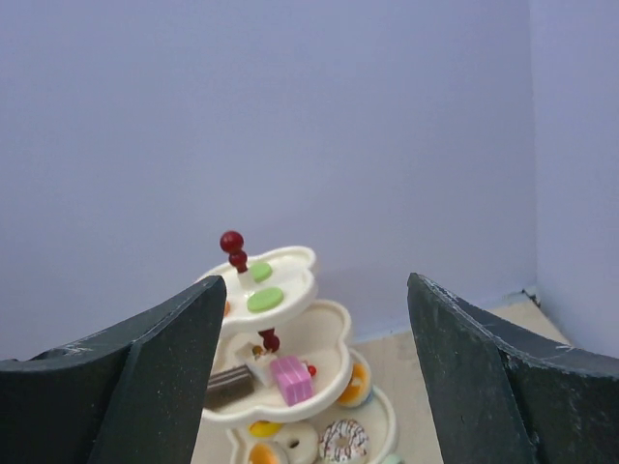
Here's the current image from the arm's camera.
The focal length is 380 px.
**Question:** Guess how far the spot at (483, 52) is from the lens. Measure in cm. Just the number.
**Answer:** 52

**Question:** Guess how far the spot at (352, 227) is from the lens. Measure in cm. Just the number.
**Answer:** 64

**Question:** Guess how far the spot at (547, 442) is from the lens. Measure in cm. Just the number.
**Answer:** 6

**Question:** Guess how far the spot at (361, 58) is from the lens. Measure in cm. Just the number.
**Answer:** 52

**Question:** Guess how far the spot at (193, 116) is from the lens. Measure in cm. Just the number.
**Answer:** 55

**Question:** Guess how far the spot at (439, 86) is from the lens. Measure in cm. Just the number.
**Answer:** 54

